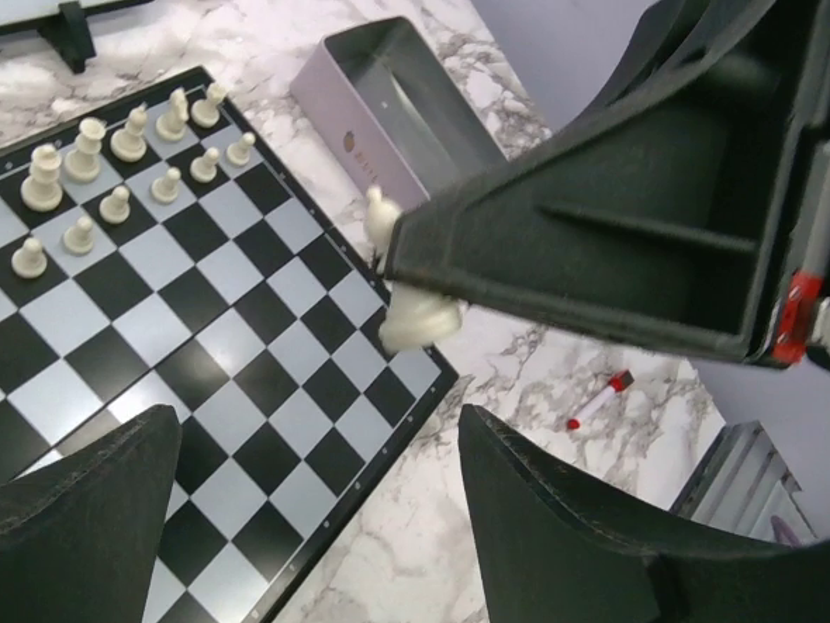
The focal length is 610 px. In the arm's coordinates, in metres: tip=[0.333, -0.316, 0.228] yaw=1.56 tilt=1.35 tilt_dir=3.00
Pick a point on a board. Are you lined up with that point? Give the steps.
Board: pixel (214, 314)
Where the gripper would land if lowered vertically: (131, 525)
Gap right in the image ~ 0.031 m
Gap up in the image ~ 0.121 m
Image right, in the arm's axes = (cos(yaw), sin(yaw)) = (cos(1.56), sin(1.56)) = (0.011, 1.000)
Image up, in the arm's axes = (-sin(yaw), cos(yaw)) = (-1.000, 0.011)
Move = gap right * image right + gap up * image up = 0.031 * (0.011, 1.000) + 0.121 * (-1.000, 0.011) = (-0.121, 0.032) m
Goal = tip + move = (0.333, -0.316) + (-0.121, 0.032) = (0.212, -0.284) m
Distance to move = sqrt((-0.121)**2 + 0.032**2) = 0.125 m
Lined up (within 0.02 m)? 0.125 >= 0.02, so no
